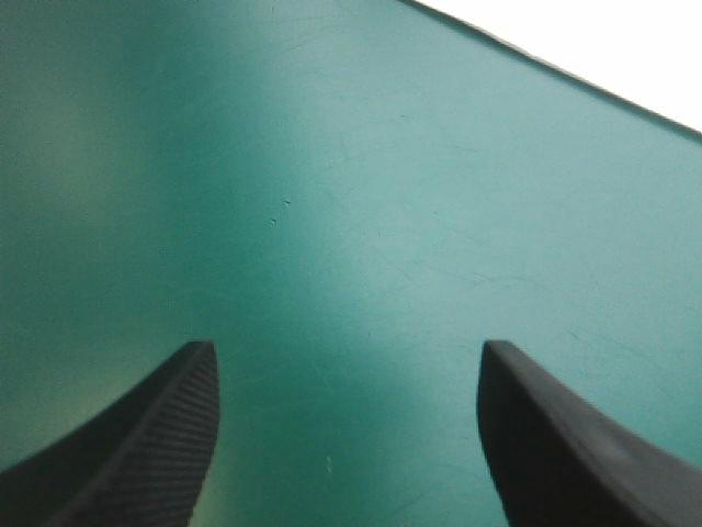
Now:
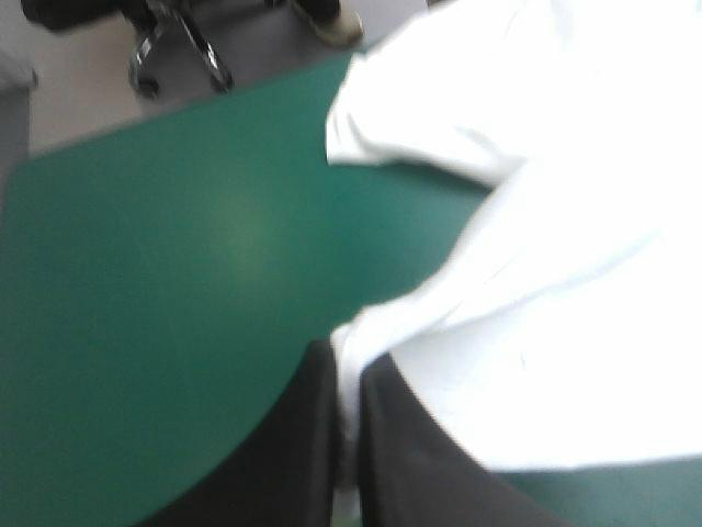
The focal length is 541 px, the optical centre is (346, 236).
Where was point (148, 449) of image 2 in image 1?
out of view
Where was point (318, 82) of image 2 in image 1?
out of view
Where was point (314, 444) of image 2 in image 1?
on the gripper
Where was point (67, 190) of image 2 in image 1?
out of view
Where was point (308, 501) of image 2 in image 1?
on the gripper
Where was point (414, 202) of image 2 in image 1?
out of view
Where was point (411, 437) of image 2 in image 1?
on the gripper
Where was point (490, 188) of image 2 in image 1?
out of view
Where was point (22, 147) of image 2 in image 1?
out of view
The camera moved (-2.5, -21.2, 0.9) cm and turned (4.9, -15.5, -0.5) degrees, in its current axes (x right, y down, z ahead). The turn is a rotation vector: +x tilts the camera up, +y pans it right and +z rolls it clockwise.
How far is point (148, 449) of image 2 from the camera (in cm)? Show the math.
Same point in image 1: out of view, so can't triangulate
Depth by eye ≈ 38.8 cm
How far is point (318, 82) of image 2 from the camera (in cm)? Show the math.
Same point in image 1: out of view, so can't triangulate
Depth by eye ≈ 46.5 cm
